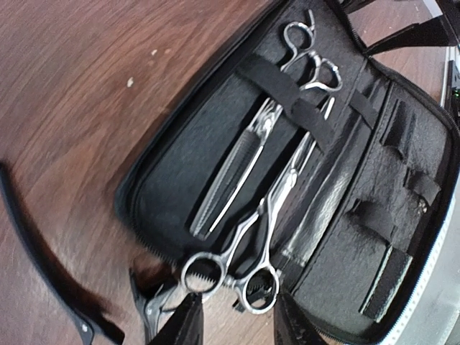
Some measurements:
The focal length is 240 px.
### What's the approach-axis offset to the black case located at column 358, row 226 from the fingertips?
0.06 meters along the approach axis.

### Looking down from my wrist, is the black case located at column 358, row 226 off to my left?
No.

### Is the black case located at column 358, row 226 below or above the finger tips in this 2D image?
In the 2D image, the black case located at column 358, row 226 is above the finger tips.

